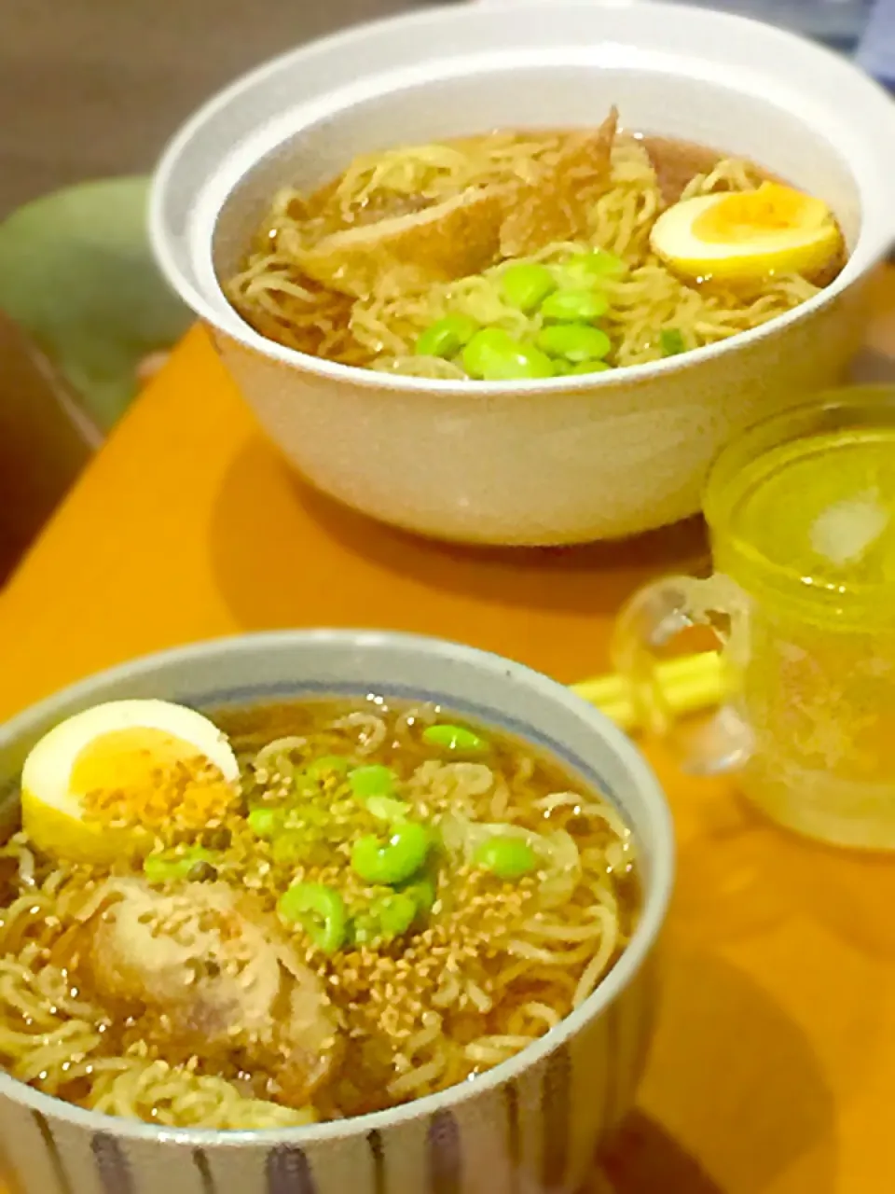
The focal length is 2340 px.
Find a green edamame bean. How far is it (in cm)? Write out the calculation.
Position in the image: (503, 357)
Edge pixels: (463, 350), (553, 367)
Size in the image = sqrt((553 - 463)**2 + (367 - 350)**2) = 92 px
Real size ~ 2.5 cm
Depth = focal length * real size / size in the image = 2340 * 2.5 / 92 = 63.6 cm
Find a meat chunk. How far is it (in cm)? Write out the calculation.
Position in the image: (215, 979)
Edge pixels: (107, 908), (332, 1061)
Size in the image = sqrt((332 - 107)**2 + (1061 - 908)**2) = 272 px
Real size ~ 5.5 cm
Depth = focal length * real size / size in the image = 2340 * 5.5 / 272 = 47.3 cm
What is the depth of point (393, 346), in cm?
67.3
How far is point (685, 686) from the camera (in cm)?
62.0
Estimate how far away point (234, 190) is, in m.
0.713
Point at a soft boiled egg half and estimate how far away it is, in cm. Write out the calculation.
Position in the image: (122, 779)
Edge pixels: (21, 814), (227, 741)
Size in the image = sqrt((227 - 21)**2 + (814 - 741)**2) = 219 px
Real size ~ 4.8 cm
Depth = focal length * real size / size in the image = 2340 * 4.8 / 219 = 51.3 cm
